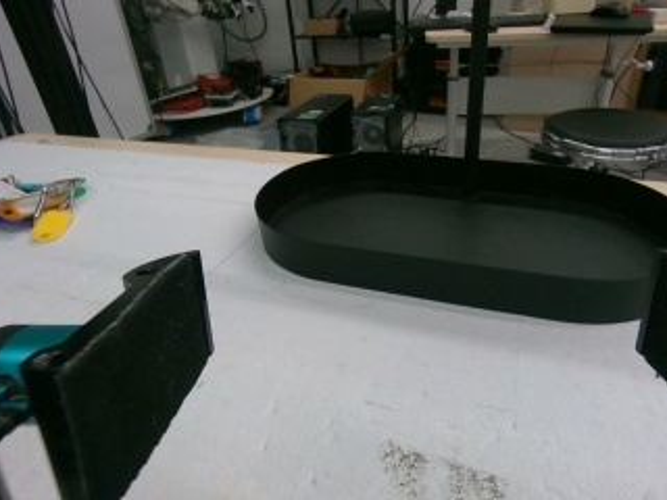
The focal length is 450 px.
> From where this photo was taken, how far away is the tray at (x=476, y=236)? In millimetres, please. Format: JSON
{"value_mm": 323}
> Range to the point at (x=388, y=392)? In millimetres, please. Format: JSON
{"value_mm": 211}
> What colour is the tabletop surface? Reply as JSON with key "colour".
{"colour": "white"}
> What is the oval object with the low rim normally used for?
It is normally used for holding or organising small items.
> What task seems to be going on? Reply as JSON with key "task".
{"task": "unclear, possibly picking up the keys or tags and putting them in the tray"}
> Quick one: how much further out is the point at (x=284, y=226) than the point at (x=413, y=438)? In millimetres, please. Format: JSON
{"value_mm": 169}
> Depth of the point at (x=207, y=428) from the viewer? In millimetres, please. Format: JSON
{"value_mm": 205}
